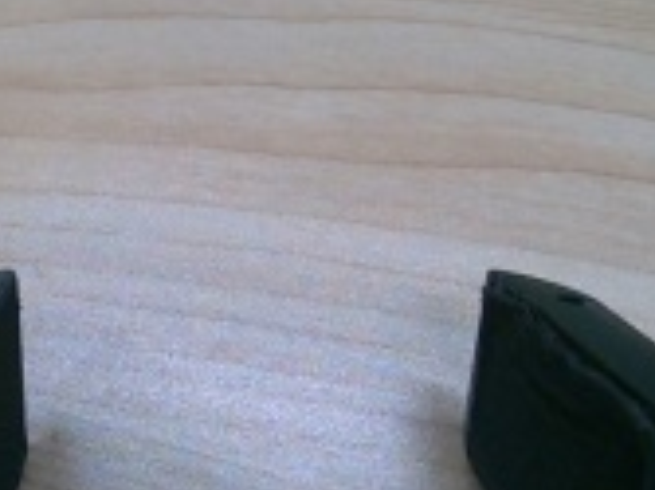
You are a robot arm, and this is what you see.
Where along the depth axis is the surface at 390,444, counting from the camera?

10.9 centimeters.

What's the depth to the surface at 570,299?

8.9 centimeters.

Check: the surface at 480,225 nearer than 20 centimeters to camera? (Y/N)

Y.

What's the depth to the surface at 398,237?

12.7 centimeters.

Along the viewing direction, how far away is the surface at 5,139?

12.9 centimeters.

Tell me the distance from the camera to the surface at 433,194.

13.3 centimeters.

